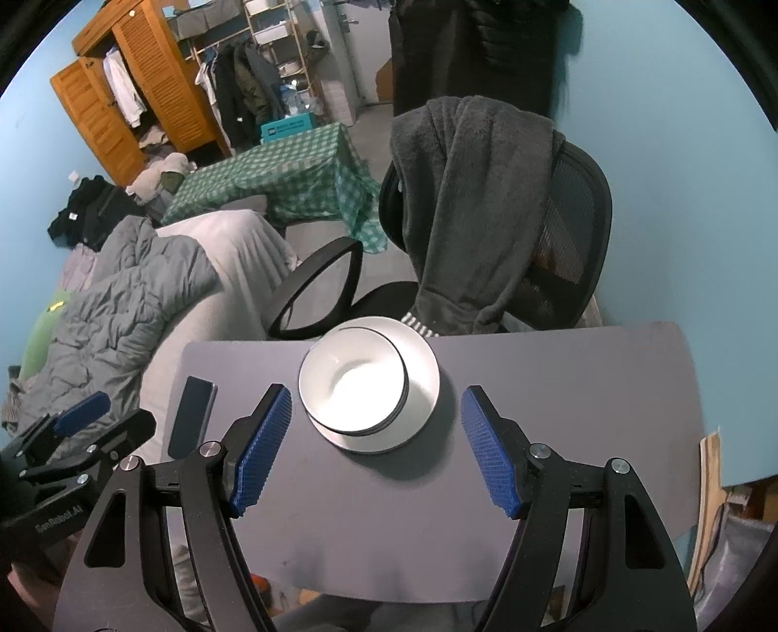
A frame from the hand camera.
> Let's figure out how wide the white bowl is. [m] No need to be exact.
I'd estimate 0.10 meters.
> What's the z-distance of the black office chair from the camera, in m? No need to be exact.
Its depth is about 0.37 meters.
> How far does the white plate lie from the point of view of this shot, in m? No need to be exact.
It's 0.32 meters away.
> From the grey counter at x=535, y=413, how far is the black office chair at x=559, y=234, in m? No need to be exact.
I get 0.26 meters.
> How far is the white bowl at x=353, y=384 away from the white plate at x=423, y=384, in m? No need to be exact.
Somewhere around 0.09 meters.
